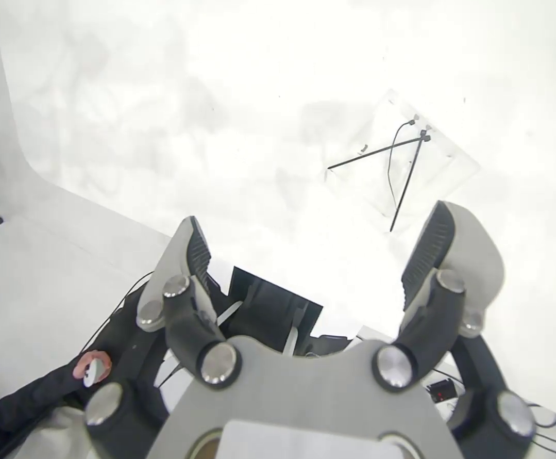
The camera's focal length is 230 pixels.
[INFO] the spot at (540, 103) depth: 14 cm
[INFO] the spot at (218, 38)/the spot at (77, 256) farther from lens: the spot at (77, 256)
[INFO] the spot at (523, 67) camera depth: 14 cm
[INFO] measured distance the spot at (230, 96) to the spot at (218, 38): 5 cm
